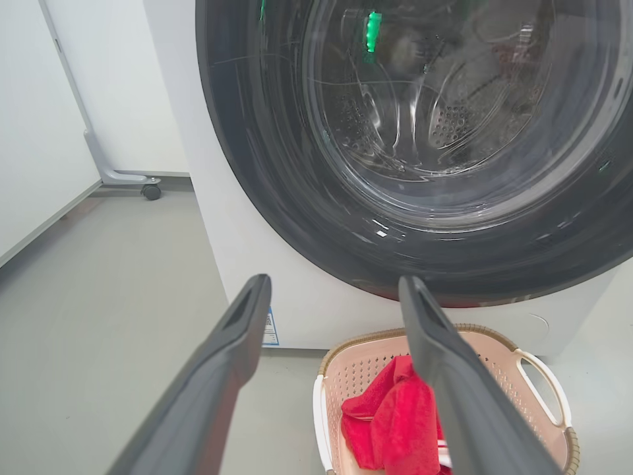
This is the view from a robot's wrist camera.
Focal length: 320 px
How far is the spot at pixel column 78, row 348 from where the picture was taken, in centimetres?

62.6 centimetres.

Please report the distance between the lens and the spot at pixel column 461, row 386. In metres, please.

0.061 metres.

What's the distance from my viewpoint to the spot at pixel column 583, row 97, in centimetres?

30.9 centimetres.

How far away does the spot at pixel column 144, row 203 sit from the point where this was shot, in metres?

1.128 metres.

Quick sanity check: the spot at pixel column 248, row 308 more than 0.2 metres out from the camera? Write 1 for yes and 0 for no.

0

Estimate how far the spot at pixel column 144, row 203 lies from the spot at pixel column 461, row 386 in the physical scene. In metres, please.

1.236 metres.

